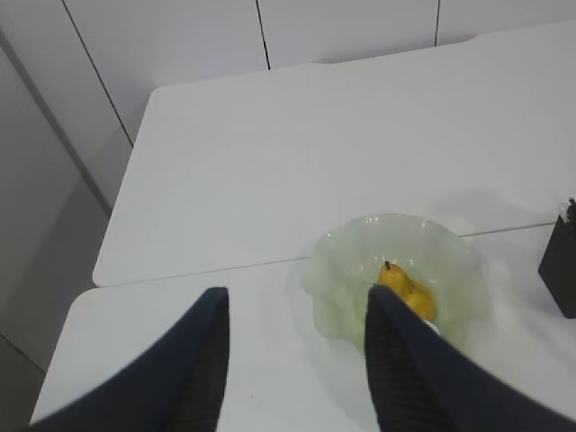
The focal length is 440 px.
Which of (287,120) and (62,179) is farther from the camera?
(62,179)

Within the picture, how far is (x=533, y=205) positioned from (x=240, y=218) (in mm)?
444

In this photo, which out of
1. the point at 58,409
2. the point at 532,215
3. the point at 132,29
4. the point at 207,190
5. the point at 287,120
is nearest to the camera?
the point at 58,409

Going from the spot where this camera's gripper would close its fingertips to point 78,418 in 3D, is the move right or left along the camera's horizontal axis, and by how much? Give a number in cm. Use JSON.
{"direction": "left", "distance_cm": 3.2}

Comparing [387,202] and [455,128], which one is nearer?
[387,202]

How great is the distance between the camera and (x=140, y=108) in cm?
113.0

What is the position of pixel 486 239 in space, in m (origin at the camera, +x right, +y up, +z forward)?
(0.276, -0.054, 0.622)

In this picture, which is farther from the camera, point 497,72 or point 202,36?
point 202,36

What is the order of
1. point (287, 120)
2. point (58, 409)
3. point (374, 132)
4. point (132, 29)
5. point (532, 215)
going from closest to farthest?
point (58, 409) < point (532, 215) < point (374, 132) < point (287, 120) < point (132, 29)

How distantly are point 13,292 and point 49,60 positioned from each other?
0.552 meters

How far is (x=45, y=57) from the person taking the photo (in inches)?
40.10

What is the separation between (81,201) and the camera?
124.3cm

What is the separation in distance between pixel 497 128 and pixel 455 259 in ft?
1.181

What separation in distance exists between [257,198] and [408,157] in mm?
274

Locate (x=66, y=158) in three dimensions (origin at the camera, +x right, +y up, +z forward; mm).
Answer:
(-585, 112, 1174)

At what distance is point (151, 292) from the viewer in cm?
63.8

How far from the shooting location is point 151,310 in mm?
613

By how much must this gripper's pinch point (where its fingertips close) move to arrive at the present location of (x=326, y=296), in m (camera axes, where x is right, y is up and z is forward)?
(0.045, -0.087, 0.434)

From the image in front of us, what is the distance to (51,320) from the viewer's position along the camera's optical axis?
3.935 ft

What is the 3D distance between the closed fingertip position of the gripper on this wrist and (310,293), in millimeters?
426

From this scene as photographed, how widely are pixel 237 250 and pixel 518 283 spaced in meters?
0.386

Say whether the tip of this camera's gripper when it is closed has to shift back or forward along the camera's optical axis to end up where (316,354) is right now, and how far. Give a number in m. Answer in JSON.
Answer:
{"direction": "forward", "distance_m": 0.411}

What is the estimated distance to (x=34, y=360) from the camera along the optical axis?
3.780ft

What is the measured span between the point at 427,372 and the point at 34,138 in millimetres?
1188

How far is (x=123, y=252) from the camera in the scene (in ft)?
2.317

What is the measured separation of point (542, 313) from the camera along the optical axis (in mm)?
530

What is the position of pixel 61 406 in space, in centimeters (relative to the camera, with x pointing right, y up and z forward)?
(-26.9, -24.3, 53.0)
